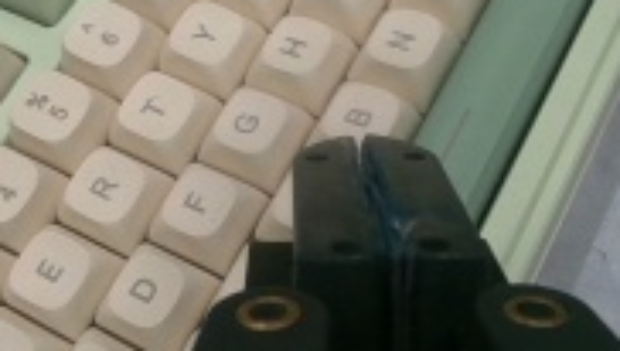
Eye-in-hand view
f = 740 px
### Pixel <512, 110> and pixel <352, 264>: distance in meters? Reply in plain English.
Best guess: 0.067 metres.

### Is the distance from the camera to pixel <11, 335> smaller than the distance from the camera to pixel <352, 264>? Yes or no?
No

### What's nearer the camera in this picture, pixel <512, 110> or pixel <158, 35>? Reply in plain English.
Should be pixel <512, 110>.

### depth of pixel <492, 1>
Report lengths in meters. Reply in plain English.
Approximately 0.153 metres.

### Which is the more distant of pixel <529, 243> and pixel <604, 148>? Reply in plain English.
Pixel <604, 148>, I'd say.

### Estimate, in the real 3D scene, the distance from pixel <11, 335> to pixel <158, 35>. Report lengths in meters. Reply in plain English.
Approximately 0.068 metres.

